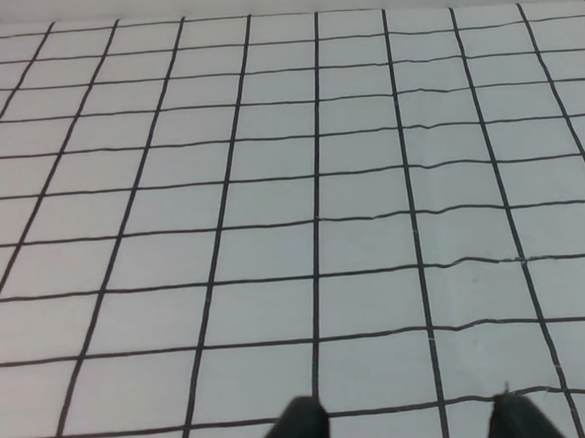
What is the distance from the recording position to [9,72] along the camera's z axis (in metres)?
0.542

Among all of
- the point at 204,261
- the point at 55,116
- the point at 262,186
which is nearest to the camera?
the point at 204,261

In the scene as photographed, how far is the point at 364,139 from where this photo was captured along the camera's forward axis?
434mm

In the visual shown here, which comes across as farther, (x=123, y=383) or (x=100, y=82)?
(x=100, y=82)

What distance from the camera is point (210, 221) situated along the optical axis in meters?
0.393

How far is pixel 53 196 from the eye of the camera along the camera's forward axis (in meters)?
0.426

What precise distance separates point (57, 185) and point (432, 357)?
23.3 centimetres

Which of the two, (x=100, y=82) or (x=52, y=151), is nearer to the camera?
(x=52, y=151)

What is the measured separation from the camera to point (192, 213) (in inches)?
15.79

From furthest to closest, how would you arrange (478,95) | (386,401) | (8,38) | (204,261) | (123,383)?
(8,38) > (478,95) > (204,261) > (123,383) > (386,401)

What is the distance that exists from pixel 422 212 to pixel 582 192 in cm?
8.2

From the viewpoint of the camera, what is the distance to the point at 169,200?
411mm

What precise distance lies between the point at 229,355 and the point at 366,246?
87 mm

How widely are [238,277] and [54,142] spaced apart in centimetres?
17.1

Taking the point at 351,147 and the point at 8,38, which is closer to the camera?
the point at 351,147

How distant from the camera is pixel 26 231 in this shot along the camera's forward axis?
0.404 meters

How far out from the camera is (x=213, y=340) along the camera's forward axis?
1.079 feet

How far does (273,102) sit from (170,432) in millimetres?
240

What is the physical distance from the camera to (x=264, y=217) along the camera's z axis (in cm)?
39.0

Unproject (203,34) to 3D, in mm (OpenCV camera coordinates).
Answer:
(-60, -129, 559)

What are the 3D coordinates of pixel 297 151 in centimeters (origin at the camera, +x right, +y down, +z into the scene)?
(0.3, -3.7, 43.3)

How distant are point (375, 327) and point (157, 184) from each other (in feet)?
0.523

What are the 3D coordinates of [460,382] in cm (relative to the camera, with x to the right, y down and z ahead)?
(6.5, 6.4, 29.3)
